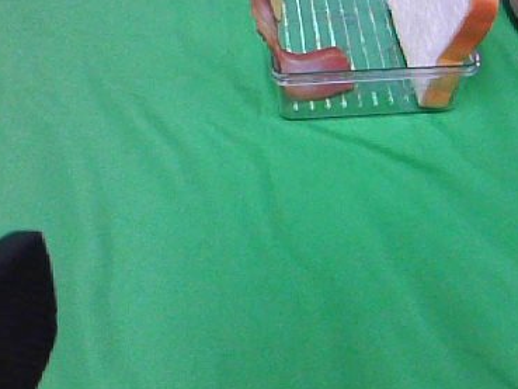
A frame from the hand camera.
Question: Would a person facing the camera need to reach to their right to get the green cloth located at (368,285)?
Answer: no

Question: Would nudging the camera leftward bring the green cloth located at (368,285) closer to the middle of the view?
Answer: no

